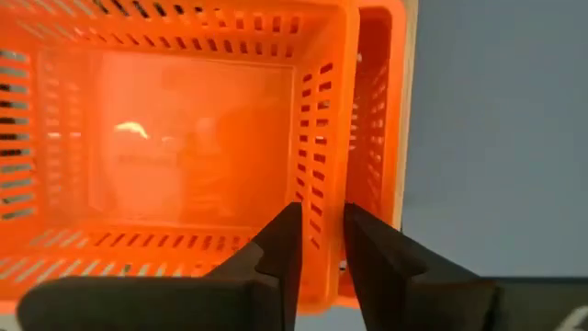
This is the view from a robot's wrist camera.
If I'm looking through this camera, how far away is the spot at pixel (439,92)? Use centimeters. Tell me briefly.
It's about 29.1cm away.
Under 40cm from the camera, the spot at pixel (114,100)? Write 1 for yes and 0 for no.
1
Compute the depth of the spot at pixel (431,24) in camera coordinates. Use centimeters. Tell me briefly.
I'd estimate 28.6cm.
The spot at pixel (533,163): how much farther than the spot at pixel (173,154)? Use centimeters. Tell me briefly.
The spot at pixel (533,163) is 4.9cm farther back.
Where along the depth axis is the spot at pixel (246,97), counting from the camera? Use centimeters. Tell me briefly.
I'd estimate 21.6cm.
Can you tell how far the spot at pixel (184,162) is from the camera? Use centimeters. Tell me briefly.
Approximately 22.4cm.
